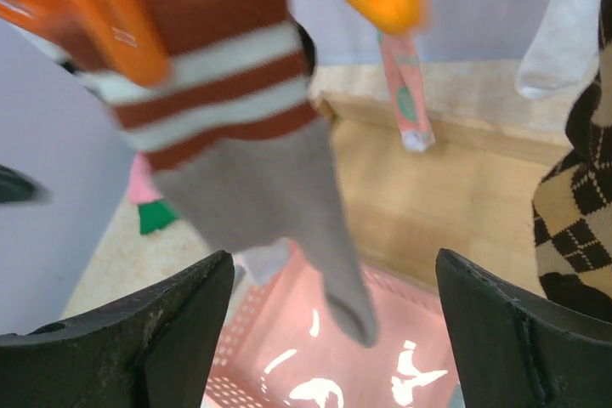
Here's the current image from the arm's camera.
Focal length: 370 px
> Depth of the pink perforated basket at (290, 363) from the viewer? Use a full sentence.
Along the camera's viewing axis, the pink perforated basket is 472 mm out.
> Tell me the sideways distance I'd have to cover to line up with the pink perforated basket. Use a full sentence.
To line the gripper up with the pink perforated basket, it needs to move 66 mm left.
